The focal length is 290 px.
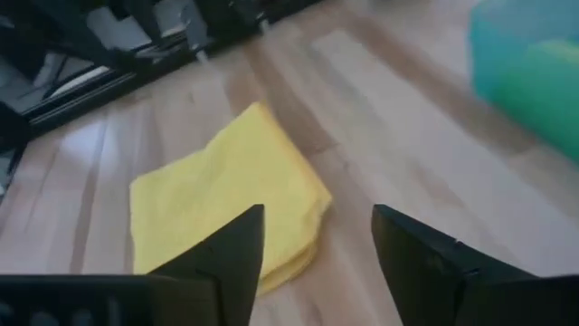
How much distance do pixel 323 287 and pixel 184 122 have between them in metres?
0.269

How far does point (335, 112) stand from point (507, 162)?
0.153 m

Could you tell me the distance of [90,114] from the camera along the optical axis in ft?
1.510

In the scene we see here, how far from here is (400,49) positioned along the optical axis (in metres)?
0.338

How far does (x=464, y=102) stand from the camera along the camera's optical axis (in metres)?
0.262

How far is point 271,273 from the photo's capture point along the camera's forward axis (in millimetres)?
214

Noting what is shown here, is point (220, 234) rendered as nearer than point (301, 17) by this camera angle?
Yes

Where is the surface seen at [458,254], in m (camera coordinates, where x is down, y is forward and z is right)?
(0.021, 0.068, 0.039)

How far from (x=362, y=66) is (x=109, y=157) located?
0.331m

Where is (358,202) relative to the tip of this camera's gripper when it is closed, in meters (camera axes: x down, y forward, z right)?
(0.011, 0.121, 0.043)

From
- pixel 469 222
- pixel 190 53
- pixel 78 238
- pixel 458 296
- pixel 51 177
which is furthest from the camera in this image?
pixel 190 53

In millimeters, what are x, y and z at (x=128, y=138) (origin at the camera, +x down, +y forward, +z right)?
(-35, 386, -214)

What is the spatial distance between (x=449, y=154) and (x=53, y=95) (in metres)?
0.568

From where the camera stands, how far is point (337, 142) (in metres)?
0.275

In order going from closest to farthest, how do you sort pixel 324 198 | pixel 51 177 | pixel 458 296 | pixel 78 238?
pixel 458 296 < pixel 324 198 < pixel 78 238 < pixel 51 177

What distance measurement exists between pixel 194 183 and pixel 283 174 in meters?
0.095

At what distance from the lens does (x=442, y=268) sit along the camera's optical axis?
65mm

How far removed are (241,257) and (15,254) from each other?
1.203ft

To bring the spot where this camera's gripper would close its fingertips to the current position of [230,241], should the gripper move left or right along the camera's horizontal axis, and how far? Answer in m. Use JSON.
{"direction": "left", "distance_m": 0.026}

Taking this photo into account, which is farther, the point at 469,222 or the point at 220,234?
the point at 469,222

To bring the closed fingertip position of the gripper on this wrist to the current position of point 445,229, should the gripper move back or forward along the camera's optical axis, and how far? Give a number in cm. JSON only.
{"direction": "forward", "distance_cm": 8.9}

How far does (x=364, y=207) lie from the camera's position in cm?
22.6

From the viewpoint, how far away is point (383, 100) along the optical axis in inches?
11.56

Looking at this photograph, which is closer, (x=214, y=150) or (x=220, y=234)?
(x=220, y=234)

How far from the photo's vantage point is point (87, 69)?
0.499 meters

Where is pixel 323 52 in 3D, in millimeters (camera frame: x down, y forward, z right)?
(-144, 379, 43)

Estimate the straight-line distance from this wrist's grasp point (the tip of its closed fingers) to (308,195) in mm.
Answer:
138
